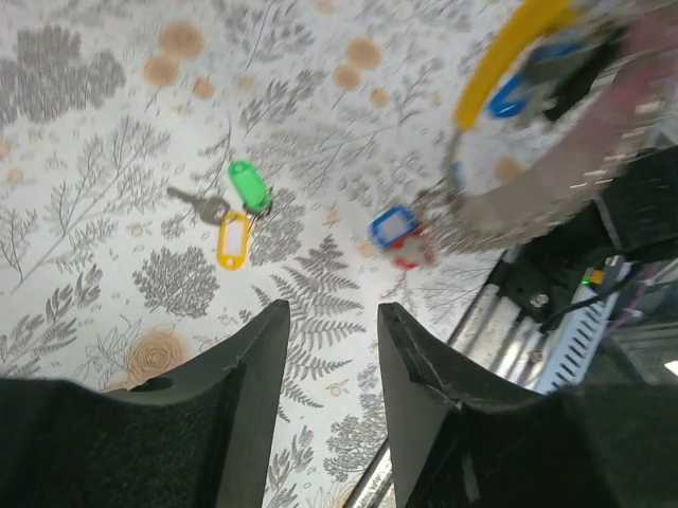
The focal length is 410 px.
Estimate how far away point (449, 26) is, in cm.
48.4
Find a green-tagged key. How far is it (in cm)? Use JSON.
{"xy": [248, 182], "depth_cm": 35.6}
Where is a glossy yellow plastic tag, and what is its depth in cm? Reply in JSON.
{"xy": [537, 18], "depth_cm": 15.7}
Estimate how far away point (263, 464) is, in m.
0.109
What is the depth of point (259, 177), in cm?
36.1
